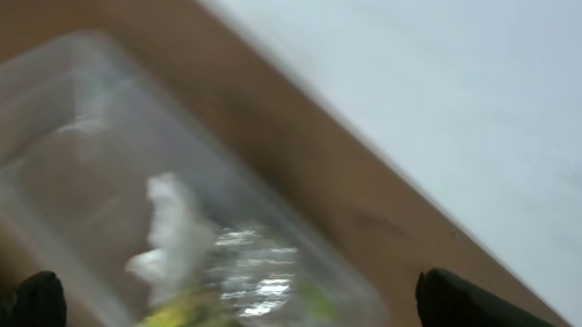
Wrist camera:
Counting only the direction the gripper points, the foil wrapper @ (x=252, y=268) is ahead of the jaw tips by 16 cm.
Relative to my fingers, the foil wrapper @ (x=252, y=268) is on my right.
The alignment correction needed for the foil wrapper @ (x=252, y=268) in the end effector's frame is 1 cm to the right and 14 cm down.
